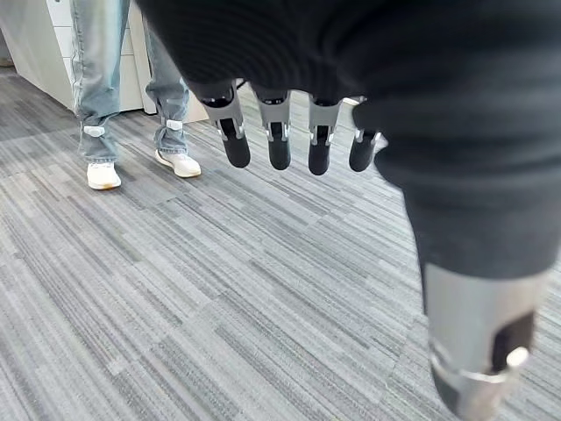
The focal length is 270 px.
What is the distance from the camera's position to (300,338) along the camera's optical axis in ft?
2.34

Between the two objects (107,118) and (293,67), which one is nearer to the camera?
(293,67)

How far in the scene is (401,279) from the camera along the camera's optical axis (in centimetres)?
92.4

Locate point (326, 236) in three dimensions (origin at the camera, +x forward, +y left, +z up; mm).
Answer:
(1027, -150, -38)

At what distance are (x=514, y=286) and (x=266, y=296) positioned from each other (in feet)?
2.51

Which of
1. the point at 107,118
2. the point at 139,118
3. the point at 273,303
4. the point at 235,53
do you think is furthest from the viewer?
the point at 139,118

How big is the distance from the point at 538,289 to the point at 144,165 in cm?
138.6

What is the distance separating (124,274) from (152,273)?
7.2 cm

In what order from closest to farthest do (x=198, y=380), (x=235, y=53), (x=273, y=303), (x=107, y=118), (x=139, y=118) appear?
(x=235, y=53)
(x=198, y=380)
(x=273, y=303)
(x=107, y=118)
(x=139, y=118)

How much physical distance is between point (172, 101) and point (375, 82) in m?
1.30

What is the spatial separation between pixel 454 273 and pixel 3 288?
102.2 cm

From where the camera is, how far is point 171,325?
0.69 m

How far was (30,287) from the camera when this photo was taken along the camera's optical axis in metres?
0.72

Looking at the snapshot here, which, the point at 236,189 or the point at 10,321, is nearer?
the point at 10,321

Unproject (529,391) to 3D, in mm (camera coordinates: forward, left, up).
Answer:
(690, -618, -421)

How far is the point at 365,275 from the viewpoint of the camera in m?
0.91

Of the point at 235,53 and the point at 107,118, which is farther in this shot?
the point at 107,118

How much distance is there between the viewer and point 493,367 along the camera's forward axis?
0.07m

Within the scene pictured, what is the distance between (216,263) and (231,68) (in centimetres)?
82.4

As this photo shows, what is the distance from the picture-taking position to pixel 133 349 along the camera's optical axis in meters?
0.64

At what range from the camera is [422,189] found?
0.07m

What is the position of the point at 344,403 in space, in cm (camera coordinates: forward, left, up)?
(61.3, -12.8, -39.4)

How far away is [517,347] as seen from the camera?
0.234 ft
